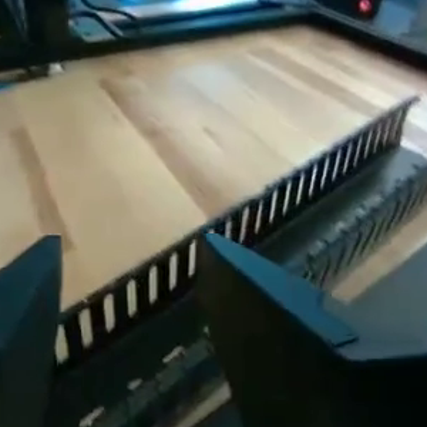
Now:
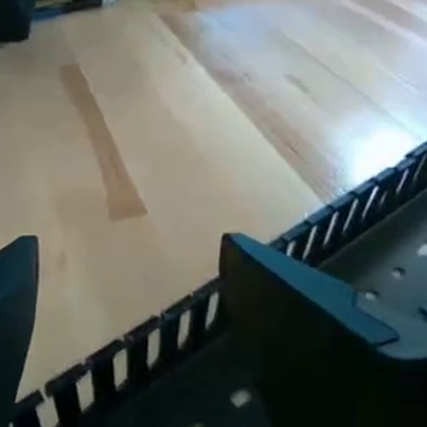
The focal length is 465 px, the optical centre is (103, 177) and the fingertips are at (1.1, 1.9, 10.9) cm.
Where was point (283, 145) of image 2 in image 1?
[191, 186]
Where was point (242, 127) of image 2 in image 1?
[160, 173]
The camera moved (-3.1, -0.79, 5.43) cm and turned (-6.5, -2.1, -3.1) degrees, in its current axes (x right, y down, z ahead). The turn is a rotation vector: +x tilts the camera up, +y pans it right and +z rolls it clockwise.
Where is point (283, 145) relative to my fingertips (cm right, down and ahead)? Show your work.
Same point in image 1: (191, 186)
Lens distortion: small
Without the rotation = (191, 186) rotated by (6.5, 2.1, 3.1) degrees = (210, 138)
Shift in x = 210 - 283 = -73 px
Pixels from centre = 210 - 103 = 107 px
Depth = (focal length × move right - pixels from centre × move ahead) / shift = (465 × (-3.1) - 107 × 5.43) / (-73) = (-1441.5 - 581.01) / (-73) = -2022.51 / (-73) = 27.7 cm
Right of the camera = (x - centre x) × depth / focal length = (283 - 103) × 27.7 / 465 = 10.7 cm
Down from the camera = (y - centre y) × depth / focal length = (145 - 177) × 27.7 / 465 = -1.9 cm
From the fingertips = (right, down, depth) - fingertips = (10.7, -1.9, 27.7) - (1.1, 1.9, 10.9) = (9.6, -3.8, 16.8) cm
Between the fingers? no
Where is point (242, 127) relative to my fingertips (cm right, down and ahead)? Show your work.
Same point in image 1: (160, 173)
Lens distortion: small
Without the rotation = (160, 173) rotated by (6.5, 2.1, 3.1) degrees = (179, 123)
Shift in x = 179 - 242 = -63 px
Pixels from centre = 179 - 103 = 76 px
Depth = (focal length × move right - pixels from centre × move ahead) / shift = (465 × (-3.1) - 76 × 5.43) / (-63) = (-1441.5 - 412.68) / (-63) = -1854.18 / (-63) = 29.4 cm
Right of the camera = (x - centre x) × depth / focal length = (242 - 103) × 29.4 / 465 = 8.8 cm
Down from the camera = (y - centre y) × depth / focal length = (127 - 177) × 29.4 / 465 = -3.2 cm
From the fingertips = (right, down, depth) - fingertips = (8.8, -3.2, 29.4) - (1.1, 1.9, 10.9) = (7.7, -5.1, 18.5) cm
Between the fingers? no
